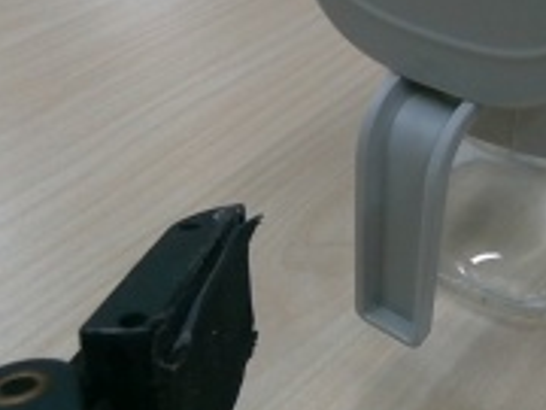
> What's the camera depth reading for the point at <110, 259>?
That's 24.4cm.
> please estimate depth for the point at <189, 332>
The camera is 7.7cm from the point at <189, 332>.
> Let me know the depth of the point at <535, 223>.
It's roughly 22.6cm from the lens.
